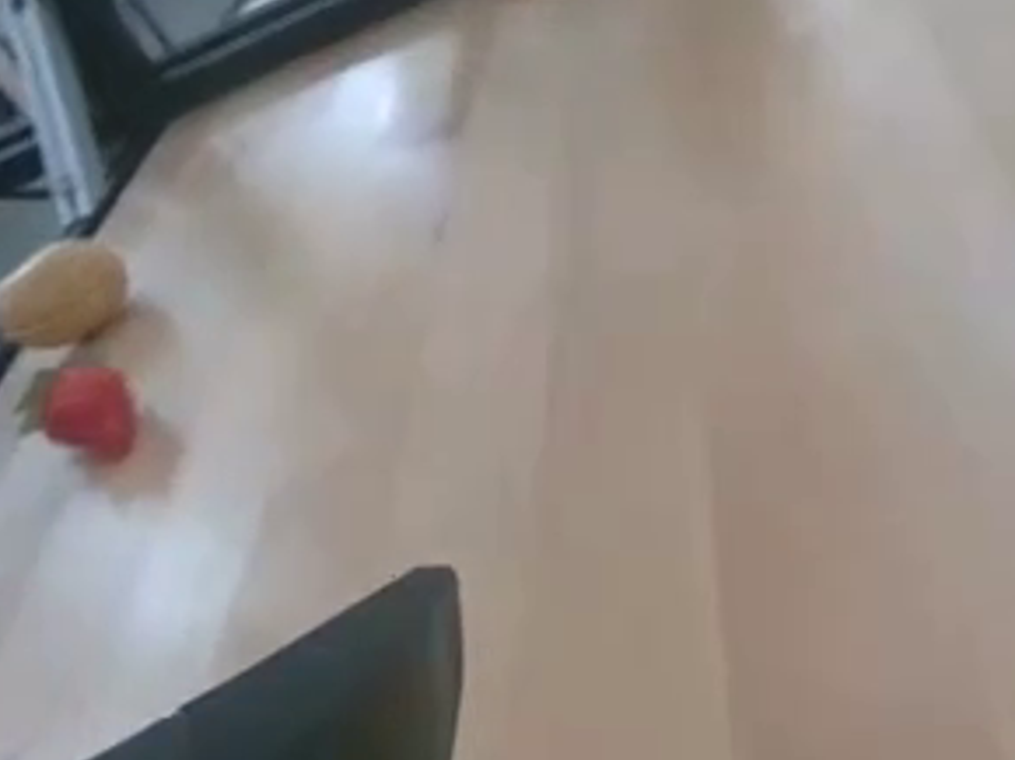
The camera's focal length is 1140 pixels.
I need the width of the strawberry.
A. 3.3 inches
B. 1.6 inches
B
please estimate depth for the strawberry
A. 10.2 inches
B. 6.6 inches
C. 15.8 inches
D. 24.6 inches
C
